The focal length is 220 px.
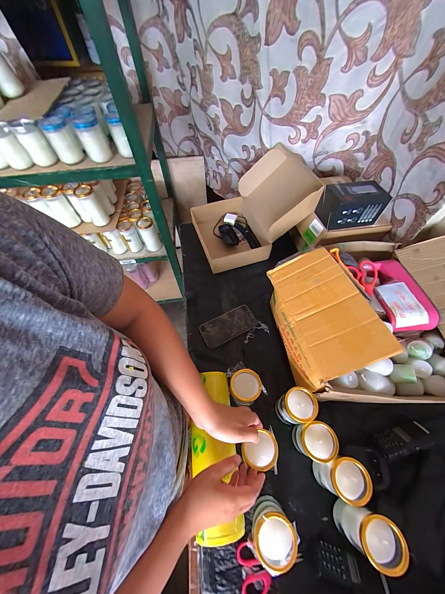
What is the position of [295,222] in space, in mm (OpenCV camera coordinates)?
(222, -225, 661)

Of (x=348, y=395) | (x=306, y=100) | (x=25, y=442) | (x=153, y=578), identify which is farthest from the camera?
(x=306, y=100)

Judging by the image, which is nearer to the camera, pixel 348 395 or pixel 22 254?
pixel 22 254

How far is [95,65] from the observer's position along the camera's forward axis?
980 millimetres

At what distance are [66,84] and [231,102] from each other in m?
0.52

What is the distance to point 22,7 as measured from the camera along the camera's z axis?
2.326 ft

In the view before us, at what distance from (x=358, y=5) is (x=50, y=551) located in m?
0.96

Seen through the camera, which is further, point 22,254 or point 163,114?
point 163,114

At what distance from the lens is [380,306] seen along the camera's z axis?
0.48m

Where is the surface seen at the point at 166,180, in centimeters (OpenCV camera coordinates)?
(-29.1, -60.9, 113.4)

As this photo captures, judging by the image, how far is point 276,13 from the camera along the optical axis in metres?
0.59

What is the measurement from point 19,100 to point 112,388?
91.3 centimetres

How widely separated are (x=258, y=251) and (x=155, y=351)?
0.48m

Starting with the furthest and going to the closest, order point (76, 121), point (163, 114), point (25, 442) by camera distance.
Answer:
point (163, 114)
point (76, 121)
point (25, 442)

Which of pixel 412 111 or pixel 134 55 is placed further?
pixel 134 55

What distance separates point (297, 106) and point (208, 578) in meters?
1.12

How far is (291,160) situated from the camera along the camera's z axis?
0.75 m

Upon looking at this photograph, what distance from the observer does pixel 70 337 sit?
17.0 centimetres

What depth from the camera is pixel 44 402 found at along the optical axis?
0.486ft

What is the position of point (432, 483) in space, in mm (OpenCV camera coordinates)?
(403, 357, 418)

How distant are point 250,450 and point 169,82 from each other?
47.30 inches

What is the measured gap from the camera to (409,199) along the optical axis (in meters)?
0.58

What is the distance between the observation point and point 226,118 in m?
0.79
